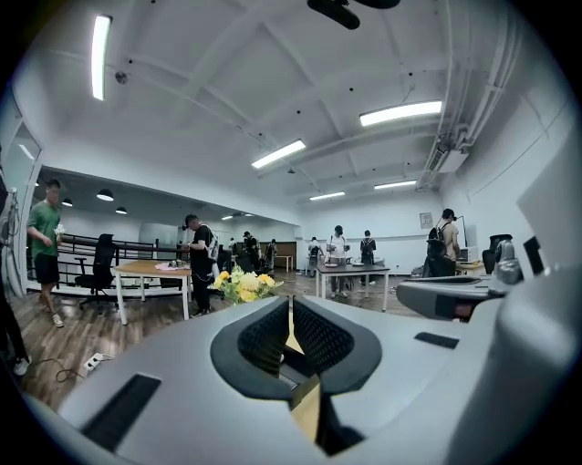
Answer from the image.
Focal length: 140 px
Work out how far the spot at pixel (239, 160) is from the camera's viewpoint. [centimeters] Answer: About 362.1cm.
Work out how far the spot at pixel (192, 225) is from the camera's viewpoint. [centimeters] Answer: About 188.0cm.
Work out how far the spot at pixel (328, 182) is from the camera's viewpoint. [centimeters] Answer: About 461.0cm.
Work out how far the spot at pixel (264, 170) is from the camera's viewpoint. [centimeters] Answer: About 414.3cm.
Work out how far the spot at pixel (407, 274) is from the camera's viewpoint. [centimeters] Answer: About 402.8cm.
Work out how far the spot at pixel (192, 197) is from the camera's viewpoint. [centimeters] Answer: About 269.4cm.
